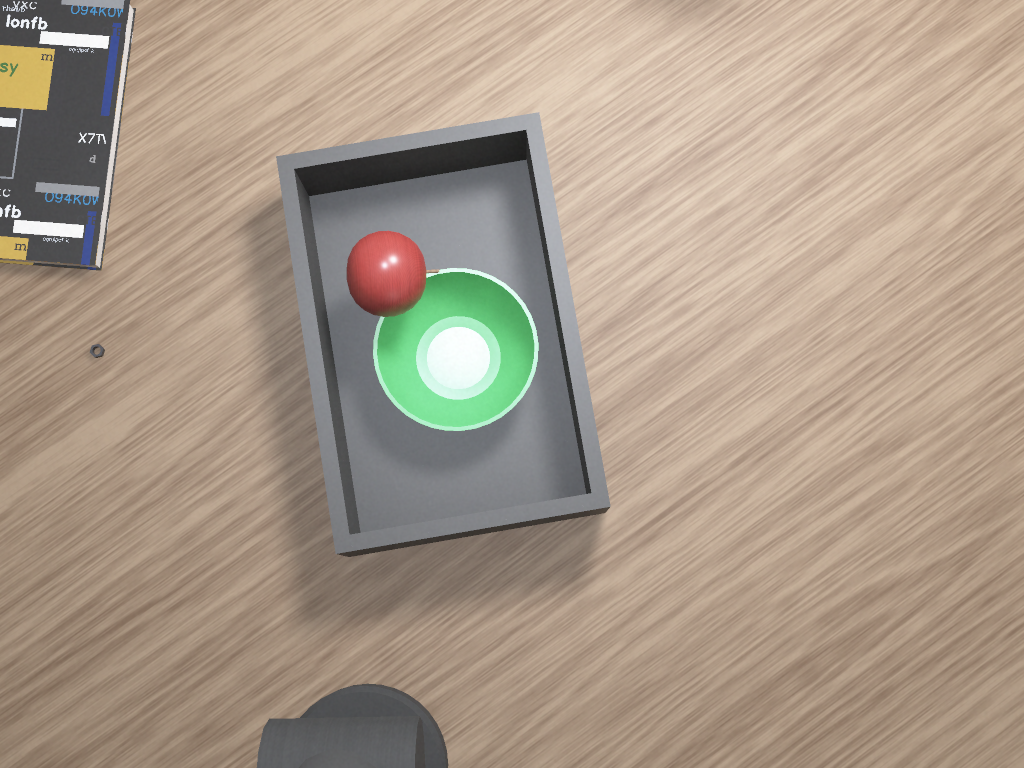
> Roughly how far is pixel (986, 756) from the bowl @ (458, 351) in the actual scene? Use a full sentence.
The vector from pixel (986, 756) to the bowl @ (458, 351) has a length of 50.2 cm.
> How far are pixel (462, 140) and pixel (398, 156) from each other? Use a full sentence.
The direct distance between pixel (462, 140) and pixel (398, 156) works out to 5.1 cm.
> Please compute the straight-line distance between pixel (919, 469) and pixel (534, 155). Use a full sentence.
In the real scene, pixel (919, 469) and pixel (534, 155) are separated by 38.2 cm, point to point.
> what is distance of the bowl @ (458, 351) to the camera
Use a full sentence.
From the look of it, the bowl @ (458, 351) is 109.2 cm from the camera.
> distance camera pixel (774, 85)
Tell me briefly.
The picture puts pixel (774, 85) at a depth of 112.9 cm.
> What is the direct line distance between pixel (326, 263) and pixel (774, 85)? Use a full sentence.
Taking depth into account, pixel (326, 263) and pixel (774, 85) are 38.8 cm apart.
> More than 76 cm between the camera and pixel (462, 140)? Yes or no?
yes
